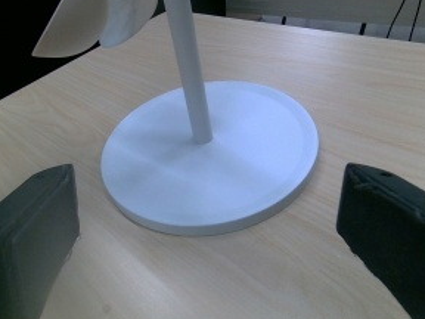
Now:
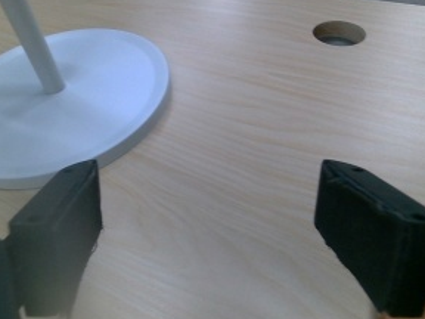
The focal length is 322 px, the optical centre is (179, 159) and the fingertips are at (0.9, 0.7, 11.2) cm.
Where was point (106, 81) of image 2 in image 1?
[253, 136]
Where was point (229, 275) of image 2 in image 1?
out of view
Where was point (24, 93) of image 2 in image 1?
[175, 140]
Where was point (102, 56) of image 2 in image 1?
[245, 110]
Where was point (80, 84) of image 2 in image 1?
[227, 137]
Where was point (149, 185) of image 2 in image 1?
[308, 250]
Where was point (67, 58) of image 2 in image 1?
[212, 108]
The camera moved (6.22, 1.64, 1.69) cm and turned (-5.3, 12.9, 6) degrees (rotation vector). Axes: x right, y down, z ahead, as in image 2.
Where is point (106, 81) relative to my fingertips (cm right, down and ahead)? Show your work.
In image 1: (253, 136)
Lens distortion: small
With the camera's turn undone = (253, 136) rotated by (5.3, -12.9, -6) degrees = (175, 103)
Shift in x = 175 - 106 = 69 px
Pixels from centre = 175 - 179 = -4 px
Depth = (focal length * move right - pixels from centre * move ahead) / shift = (322 * 6.22 - (-4) * 1.69) / 69 = (2002.84 - (-6.76)) / 69 = 2009.6 / 69 = 29.1 cm
Right of the camera = (x - centre x) * depth / focal length = (106 - 179) * 29.1 / 322 = -6.6 cm
Down from the camera = (y - centre y) * depth / focal length = (81 - 159) * 29.1 / 322 = -7.0 cm
Offset = (right, down, depth) - fingertips = (-6.6, -7.0, 29.1) - (0.9, 0.7, 11.2) = (-7.5, -7.7, 17.9) cm
Would the fingertips close on that exact spot? no
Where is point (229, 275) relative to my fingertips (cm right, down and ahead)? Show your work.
In image 1: out of view, so can't triangulate
Depth ~ 17.4 cm
Right of the camera = (x - centre x) * depth / focal length = (229 - 179) * 17.4 / 322 = 2.7 cm
Down from the camera = (y - centre y) * depth / focal length = (275 - 159) * 17.4 / 322 = 6.3 cm
Offset = (right, down, depth) - fingertips = (2.7, 6.3, 17.4) - (0.9, 0.7, 11.2) = (1.8, 5.6, 6.2) cm
Would the fingertips close on that exact spot? no
